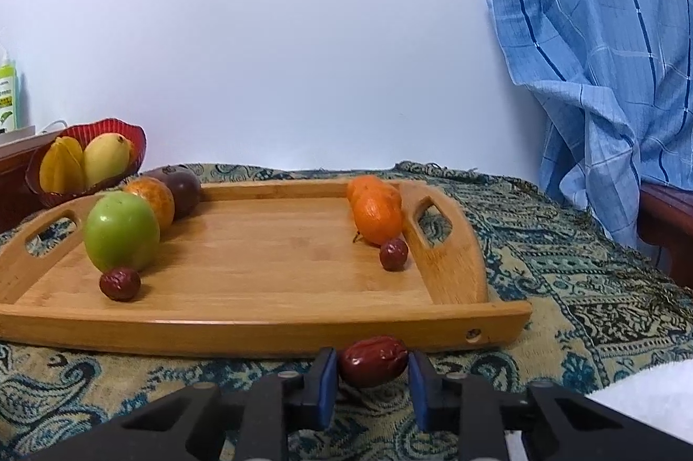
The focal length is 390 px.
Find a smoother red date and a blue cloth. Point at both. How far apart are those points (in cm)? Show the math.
Smoother red date: pixel (372, 360), depth ≈ 14.3 cm
Blue cloth: pixel (641, 84), depth ≈ 56.1 cm
Gap across the image ≈ 62.8 cm
Depth gap = 56.1 - 14.3 = 41.8 cm
Total distance = √(gap across the image² + depth gap²) = √(62.8² + 41.8²) = 75.4 cm
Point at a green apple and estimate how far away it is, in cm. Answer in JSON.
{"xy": [121, 238], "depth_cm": 21.9}
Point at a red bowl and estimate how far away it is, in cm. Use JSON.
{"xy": [83, 164], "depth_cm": 44.0}
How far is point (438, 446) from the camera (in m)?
0.15
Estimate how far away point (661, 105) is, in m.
0.59
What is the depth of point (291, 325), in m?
0.18
